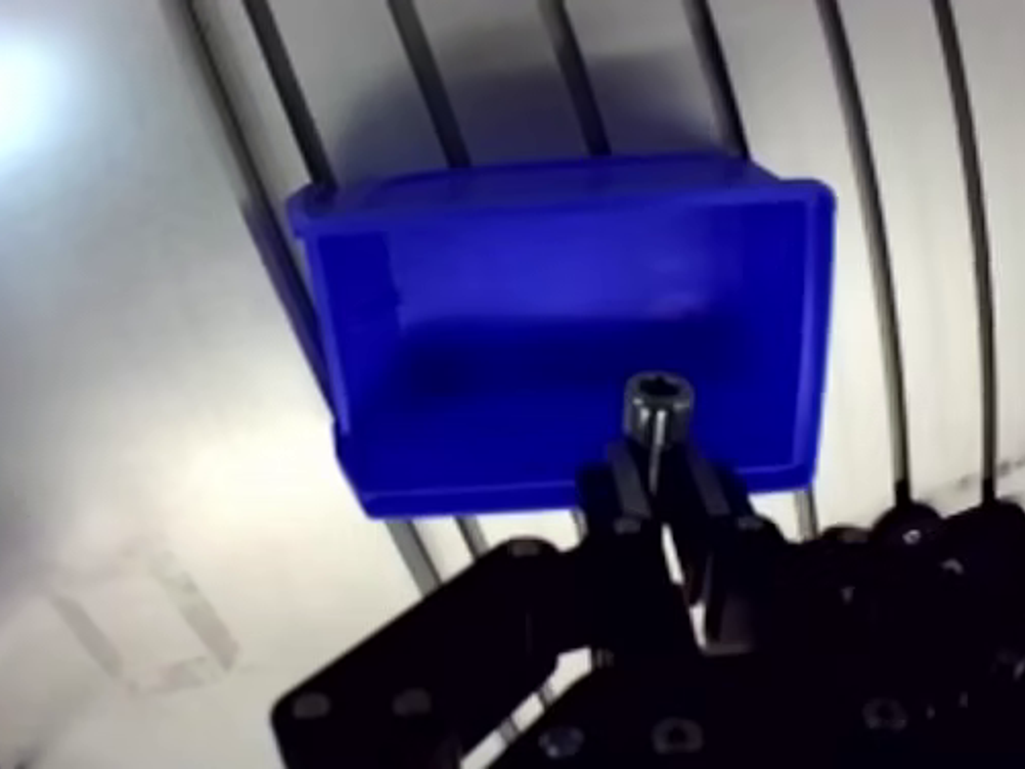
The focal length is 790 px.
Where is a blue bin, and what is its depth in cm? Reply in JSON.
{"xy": [520, 281], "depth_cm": 29.6}
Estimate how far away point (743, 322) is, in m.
0.297
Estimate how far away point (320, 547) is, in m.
0.343
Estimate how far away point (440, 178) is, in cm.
26.4
